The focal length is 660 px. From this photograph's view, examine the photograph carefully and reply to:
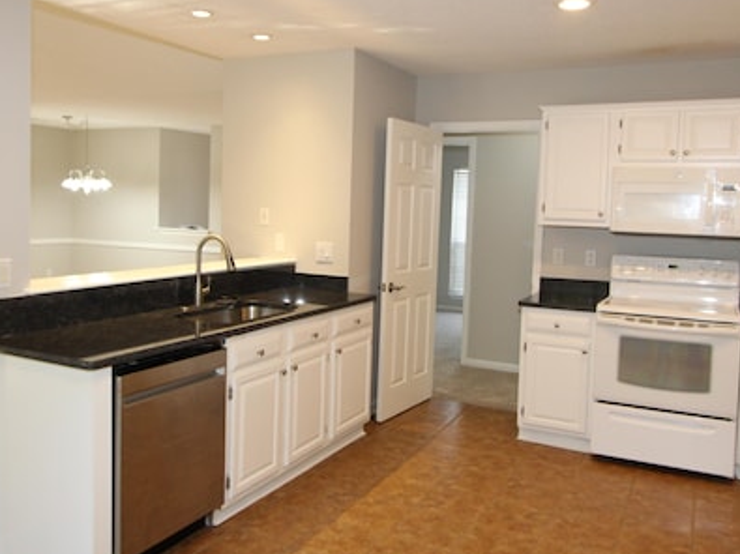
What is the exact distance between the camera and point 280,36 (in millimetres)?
3843

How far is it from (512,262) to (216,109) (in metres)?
4.11

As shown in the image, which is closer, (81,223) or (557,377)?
(557,377)

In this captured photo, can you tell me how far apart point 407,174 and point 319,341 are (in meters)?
1.48

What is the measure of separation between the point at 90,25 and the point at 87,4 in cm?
102

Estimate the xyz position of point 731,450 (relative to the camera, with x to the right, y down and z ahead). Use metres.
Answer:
(1.99, 0.95, 3.67)

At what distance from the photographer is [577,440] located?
413 centimetres

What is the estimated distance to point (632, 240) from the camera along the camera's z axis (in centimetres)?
438

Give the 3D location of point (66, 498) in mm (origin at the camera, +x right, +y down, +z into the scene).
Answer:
(-1095, 796, 2434)

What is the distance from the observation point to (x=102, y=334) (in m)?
2.75

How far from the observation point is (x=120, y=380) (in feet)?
7.82

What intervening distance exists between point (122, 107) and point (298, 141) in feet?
14.3

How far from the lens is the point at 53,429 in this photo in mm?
2437

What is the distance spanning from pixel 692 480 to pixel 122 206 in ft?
28.3

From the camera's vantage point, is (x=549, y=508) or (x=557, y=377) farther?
(x=557, y=377)

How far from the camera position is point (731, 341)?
3600 mm

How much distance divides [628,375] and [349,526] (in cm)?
185

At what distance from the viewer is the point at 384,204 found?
14.1ft

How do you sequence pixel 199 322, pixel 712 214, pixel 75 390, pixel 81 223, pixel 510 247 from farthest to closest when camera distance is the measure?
1. pixel 81 223
2. pixel 510 247
3. pixel 712 214
4. pixel 199 322
5. pixel 75 390

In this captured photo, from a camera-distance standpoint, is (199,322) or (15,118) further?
(199,322)

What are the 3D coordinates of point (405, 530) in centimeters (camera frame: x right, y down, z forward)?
(16, 115, 308)

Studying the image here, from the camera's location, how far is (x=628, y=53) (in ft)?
13.2

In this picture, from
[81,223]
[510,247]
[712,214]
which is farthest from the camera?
[81,223]
